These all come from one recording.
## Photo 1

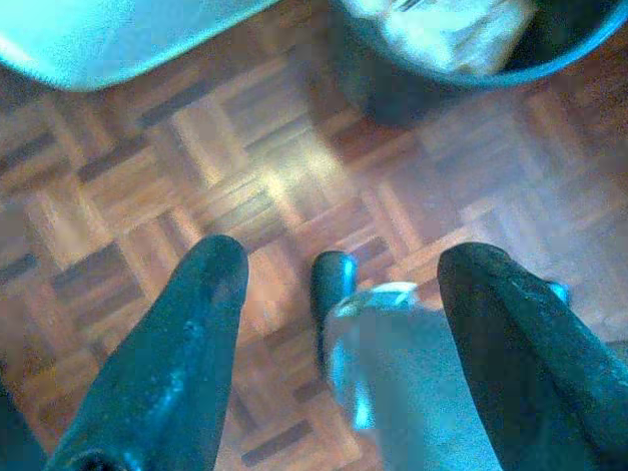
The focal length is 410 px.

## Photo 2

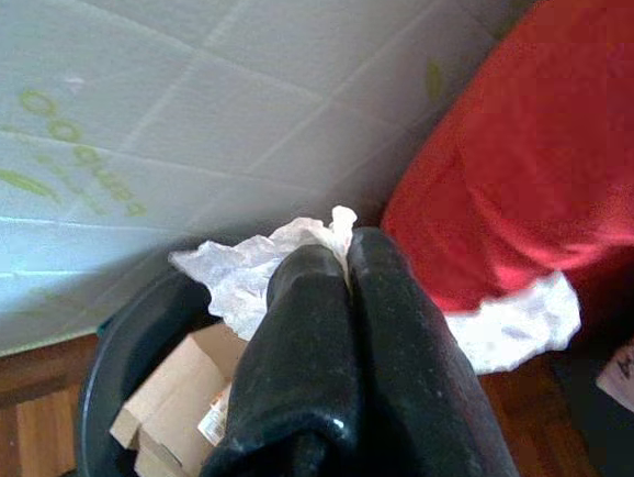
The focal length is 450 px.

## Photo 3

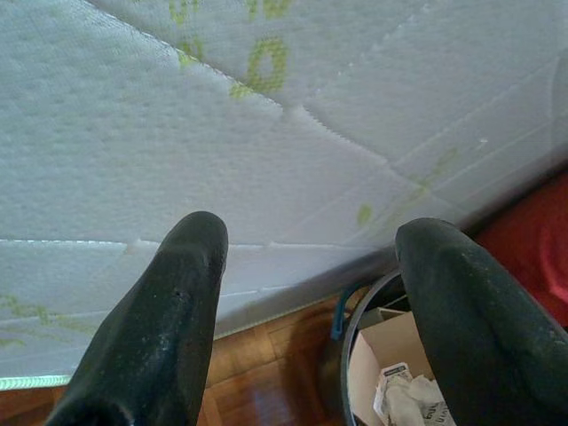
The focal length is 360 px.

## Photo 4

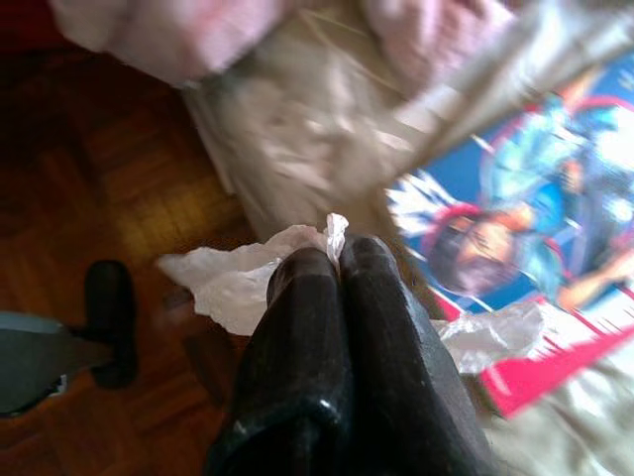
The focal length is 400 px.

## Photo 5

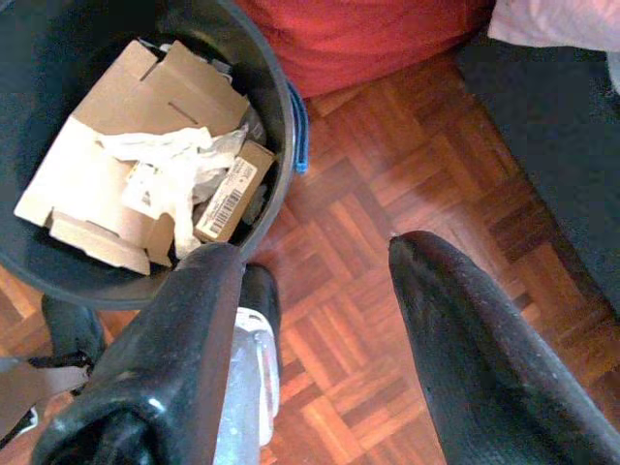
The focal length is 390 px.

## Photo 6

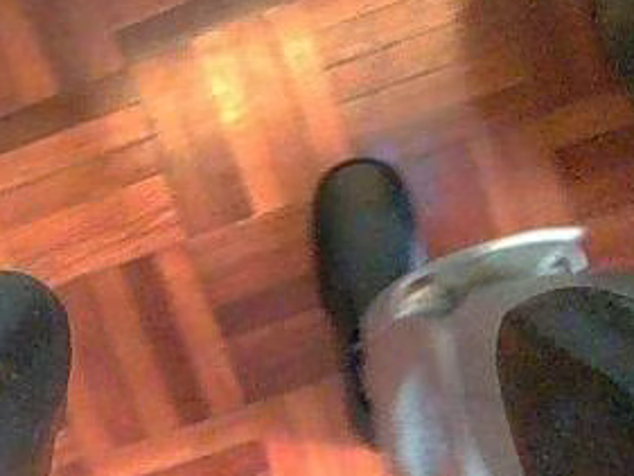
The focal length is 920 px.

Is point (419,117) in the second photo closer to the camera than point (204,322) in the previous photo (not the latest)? No.
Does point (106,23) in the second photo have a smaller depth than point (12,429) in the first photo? Yes.
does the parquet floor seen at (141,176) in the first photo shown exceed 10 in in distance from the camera Yes.
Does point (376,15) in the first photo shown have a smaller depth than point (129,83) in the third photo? No.
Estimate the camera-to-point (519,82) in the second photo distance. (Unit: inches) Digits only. 8.4
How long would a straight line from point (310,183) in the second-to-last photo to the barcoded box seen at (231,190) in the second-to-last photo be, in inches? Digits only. 7.9
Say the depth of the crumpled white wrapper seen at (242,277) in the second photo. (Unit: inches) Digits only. 4.9
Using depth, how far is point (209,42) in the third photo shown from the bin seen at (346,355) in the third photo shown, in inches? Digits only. 14.7
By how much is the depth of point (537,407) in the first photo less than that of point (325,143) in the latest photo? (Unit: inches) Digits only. 22.2
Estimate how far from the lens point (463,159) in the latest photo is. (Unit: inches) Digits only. 24.8
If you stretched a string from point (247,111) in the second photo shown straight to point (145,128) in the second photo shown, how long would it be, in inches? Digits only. 2.6
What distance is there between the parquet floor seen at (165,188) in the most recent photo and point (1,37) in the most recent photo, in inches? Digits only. 6.1
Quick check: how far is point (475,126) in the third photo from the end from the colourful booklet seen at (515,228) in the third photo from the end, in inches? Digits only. 2.5
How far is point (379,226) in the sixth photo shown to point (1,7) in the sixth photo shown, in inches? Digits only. 11.7
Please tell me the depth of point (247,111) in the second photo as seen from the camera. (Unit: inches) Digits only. 11.7
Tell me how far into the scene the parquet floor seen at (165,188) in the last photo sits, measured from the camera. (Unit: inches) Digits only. 24.7
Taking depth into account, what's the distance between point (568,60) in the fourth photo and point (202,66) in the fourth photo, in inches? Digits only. 8.3
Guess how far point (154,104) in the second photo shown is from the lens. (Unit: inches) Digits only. 10.4
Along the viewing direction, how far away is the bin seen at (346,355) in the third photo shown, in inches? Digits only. 15.8
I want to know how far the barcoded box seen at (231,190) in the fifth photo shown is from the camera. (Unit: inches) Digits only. 17.5
